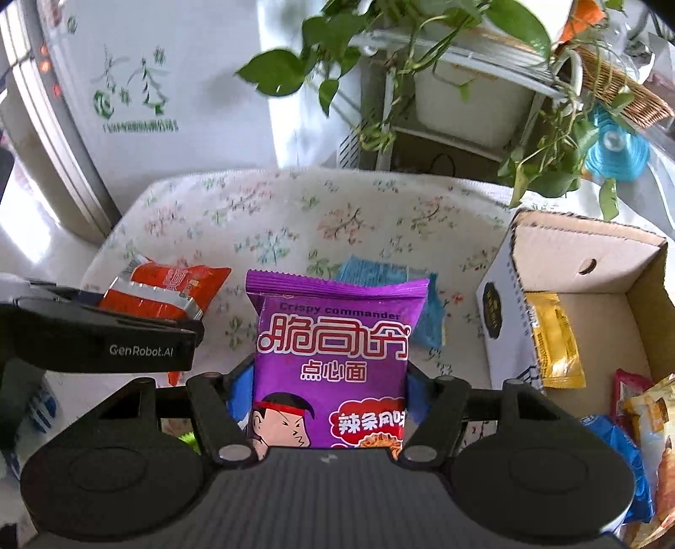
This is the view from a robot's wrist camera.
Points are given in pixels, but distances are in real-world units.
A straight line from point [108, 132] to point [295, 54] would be 419 mm long.
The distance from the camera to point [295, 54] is 188 mm.
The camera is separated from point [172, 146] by 367 mm.
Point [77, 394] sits 180 mm from the camera.
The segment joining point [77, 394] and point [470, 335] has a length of 308 mm.
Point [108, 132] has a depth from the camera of 393 mm.
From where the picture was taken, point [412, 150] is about 680 mm away.
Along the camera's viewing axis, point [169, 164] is 399 mm out.
